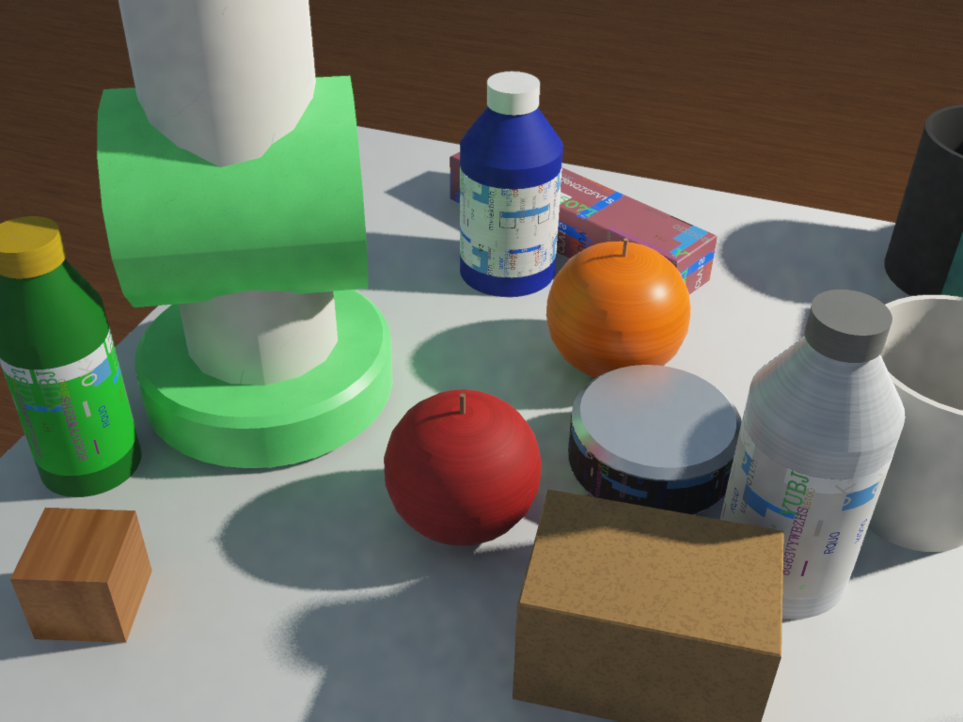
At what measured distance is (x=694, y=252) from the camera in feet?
2.111

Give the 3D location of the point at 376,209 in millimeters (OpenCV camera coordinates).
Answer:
(-74, -107, 744)

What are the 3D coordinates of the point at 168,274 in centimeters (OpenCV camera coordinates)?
(-14.1, -3.9, 47.9)

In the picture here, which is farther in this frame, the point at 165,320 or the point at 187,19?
the point at 165,320

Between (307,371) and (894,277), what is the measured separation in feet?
1.257

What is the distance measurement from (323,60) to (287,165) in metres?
2.432

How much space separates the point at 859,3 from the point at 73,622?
3222 mm

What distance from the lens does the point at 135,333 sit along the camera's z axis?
0.628 metres

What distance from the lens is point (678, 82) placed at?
269.4 centimetres

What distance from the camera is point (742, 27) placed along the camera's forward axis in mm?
2989

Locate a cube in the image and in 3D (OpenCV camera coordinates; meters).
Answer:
(83, 574), at (-0.164, 0.088, 0.434)

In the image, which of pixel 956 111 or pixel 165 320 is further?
pixel 956 111

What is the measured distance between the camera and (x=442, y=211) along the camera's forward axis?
2.435ft

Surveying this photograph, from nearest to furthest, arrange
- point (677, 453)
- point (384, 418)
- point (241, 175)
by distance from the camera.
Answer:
1. point (241, 175)
2. point (677, 453)
3. point (384, 418)

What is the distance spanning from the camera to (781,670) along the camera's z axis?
17.70 inches

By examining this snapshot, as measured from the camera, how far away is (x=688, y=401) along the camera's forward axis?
53.2 centimetres

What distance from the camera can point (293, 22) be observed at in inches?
17.68

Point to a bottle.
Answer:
(818, 447)

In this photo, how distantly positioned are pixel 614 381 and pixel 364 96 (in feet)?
7.196
